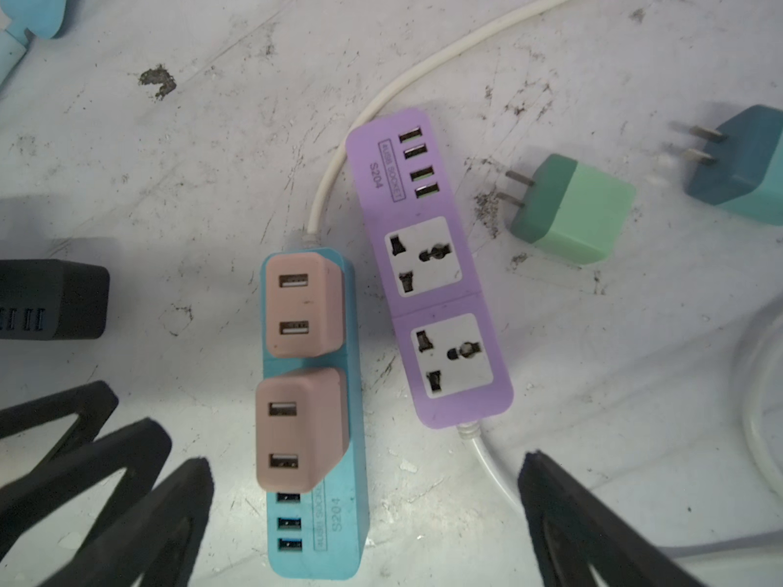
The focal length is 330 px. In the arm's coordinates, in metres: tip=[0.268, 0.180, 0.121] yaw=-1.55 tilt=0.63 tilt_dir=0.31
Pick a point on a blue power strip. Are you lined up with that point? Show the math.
Blue power strip: pixel (344, 534)
Going straight down, the gripper lands at: (394, 398)
Offset right in the picture ≈ -0.023 m
Offset up in the picture ≈ -0.058 m
Picture right, in the arm's axes = (cos(yaw), sin(yaw)) = (cos(-1.55), sin(-1.55)) = (0.021, -1.000)
Picture up, in the arm's axes = (-sin(yaw), cos(yaw)) = (1.000, 0.021)
Move = offset right * picture right + offset up * picture up = -0.023 * (0.021, -1.000) + (-0.058) * (1.000, 0.021) = (-0.058, 0.022) m
Goal = tip + move = (0.268, 0.180) + (-0.058, 0.022) = (0.210, 0.202) m
Length of the move = sqrt((-0.058)^2 + 0.022^2) = 0.062 m
Lined up (within 0.02 m)? 0.062 >= 0.02, so no
